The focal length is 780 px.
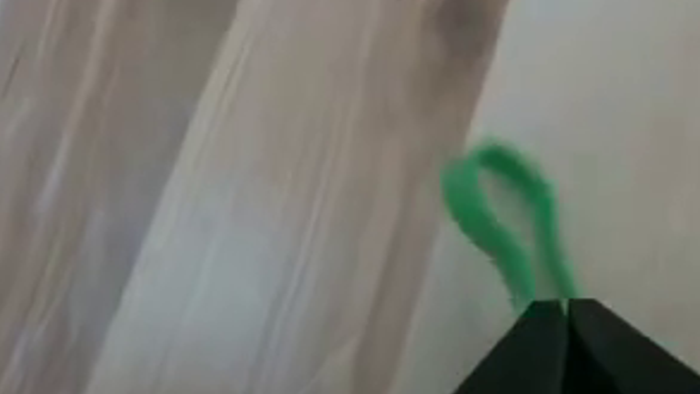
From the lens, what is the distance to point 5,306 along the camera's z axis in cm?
12.9

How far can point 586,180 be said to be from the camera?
0.123m

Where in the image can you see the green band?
[507, 225]

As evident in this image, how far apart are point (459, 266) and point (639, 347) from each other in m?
0.041

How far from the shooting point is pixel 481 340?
12.0cm

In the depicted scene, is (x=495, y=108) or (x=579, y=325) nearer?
(x=579, y=325)

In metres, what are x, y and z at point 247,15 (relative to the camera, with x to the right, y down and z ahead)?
(-0.016, -0.030, 0.135)

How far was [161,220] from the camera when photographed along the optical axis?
5.09 inches

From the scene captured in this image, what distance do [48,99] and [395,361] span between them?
0.070m

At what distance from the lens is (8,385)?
126mm

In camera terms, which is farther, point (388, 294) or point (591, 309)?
point (388, 294)

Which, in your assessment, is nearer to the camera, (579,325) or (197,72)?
(579,325)

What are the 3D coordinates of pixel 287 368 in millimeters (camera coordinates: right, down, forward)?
(-9, 26, 122)

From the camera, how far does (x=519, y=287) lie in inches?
4.75

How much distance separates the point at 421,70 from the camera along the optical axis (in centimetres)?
13.0

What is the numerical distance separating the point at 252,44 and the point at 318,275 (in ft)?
0.133

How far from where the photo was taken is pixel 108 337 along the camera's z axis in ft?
0.414

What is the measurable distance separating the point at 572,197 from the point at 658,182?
1.5cm
